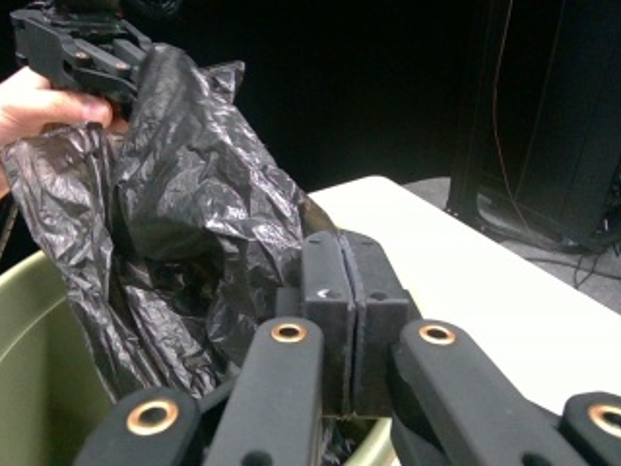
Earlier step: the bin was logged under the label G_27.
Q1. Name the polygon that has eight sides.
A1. An octagon

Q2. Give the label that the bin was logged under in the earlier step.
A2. G_27

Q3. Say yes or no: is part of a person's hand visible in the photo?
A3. Yes, at the left.

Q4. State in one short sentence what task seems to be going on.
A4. A black plastic bag is being put into or taken out of a green bin.

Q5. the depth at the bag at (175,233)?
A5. 150 millimetres.

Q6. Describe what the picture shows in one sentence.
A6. Black gripper jaws are in the foreground by a crumpled black plastic bag over a green bin, with a hand and another black gripper at the upper left and a white tabletop to the right.

